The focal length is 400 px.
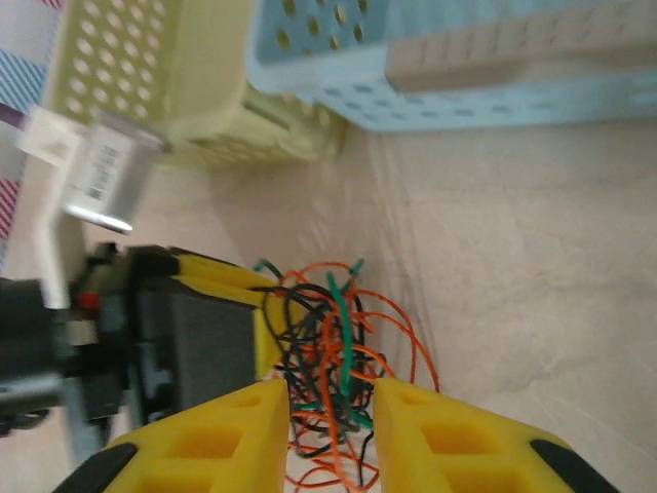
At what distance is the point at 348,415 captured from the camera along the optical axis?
0.535ft

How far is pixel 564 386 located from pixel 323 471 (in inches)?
4.91

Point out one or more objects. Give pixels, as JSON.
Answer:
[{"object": "cables", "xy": [329, 318]}]

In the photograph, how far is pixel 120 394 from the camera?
0.481ft

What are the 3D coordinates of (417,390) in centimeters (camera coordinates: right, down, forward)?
(1.9, 2.9, 8.2)

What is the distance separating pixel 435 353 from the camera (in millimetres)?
182

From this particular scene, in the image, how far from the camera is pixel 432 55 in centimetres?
10.8

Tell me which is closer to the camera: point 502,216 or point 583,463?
point 583,463

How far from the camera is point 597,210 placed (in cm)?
15.2

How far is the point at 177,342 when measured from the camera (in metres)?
0.161

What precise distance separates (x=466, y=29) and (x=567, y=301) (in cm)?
10.9

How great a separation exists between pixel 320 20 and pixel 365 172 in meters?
0.076

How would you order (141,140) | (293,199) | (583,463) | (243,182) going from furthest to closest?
(243,182) > (293,199) > (141,140) > (583,463)

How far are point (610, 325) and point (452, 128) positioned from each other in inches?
4.16

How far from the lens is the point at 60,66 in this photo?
28.2 cm

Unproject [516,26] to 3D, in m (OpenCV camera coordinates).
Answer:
(0.046, -0.053, 0.096)

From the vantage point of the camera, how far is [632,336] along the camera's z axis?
0.141 metres

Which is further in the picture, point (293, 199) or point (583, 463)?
point (293, 199)
